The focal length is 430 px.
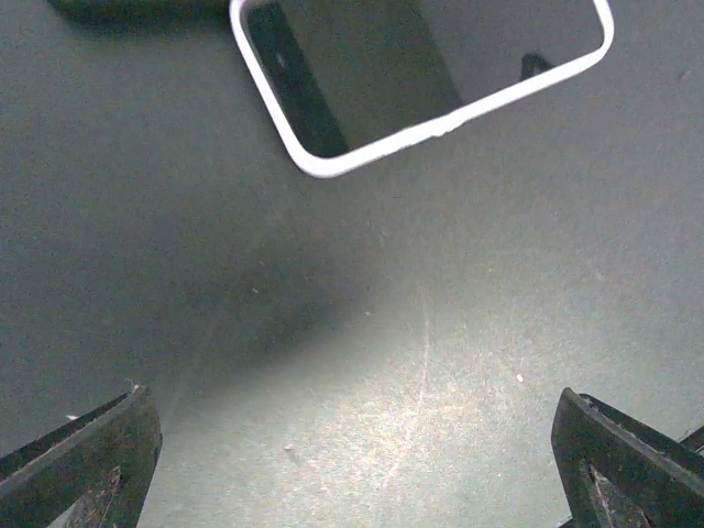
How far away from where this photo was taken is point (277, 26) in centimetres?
17.2

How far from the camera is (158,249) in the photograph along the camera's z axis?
162 millimetres

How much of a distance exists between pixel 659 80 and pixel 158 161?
0.23 m

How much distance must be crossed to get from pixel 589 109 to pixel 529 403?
0.14 meters

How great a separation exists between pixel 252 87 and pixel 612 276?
0.580ft

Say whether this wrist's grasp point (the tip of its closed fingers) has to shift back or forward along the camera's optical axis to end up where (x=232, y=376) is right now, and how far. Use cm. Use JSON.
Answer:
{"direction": "forward", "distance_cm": 6.9}

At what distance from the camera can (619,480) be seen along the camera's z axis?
72mm

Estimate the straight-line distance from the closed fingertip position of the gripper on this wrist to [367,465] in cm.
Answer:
8.9

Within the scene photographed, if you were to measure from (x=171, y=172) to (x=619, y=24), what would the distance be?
0.21m

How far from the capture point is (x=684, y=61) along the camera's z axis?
0.21 meters

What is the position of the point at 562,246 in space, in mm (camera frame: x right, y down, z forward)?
(93, -9, 192)

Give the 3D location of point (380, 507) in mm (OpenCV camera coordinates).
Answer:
(11, 96, 172)

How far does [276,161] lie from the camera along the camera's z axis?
0.560ft

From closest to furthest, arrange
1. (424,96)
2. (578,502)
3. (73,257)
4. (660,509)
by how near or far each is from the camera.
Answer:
(660,509)
(578,502)
(73,257)
(424,96)

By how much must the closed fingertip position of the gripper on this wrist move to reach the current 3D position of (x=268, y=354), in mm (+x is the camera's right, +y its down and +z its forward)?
(-33, 1, 71)

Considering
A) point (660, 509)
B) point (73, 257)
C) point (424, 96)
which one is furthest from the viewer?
point (424, 96)

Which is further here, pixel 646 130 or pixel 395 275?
pixel 646 130

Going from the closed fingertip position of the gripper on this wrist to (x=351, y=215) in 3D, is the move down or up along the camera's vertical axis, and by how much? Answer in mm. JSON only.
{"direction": "up", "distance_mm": 54}

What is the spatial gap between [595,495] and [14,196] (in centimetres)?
19.5

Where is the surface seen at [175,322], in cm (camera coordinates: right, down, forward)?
(-6.7, 2.1, 16.1)

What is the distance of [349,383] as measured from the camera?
0.564 feet

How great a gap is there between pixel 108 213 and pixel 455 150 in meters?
0.14

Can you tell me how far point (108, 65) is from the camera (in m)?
0.16

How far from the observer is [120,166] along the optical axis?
0.16 meters

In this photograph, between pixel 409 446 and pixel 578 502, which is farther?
pixel 409 446

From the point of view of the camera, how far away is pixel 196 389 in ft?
0.53

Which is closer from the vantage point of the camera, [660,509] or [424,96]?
[660,509]
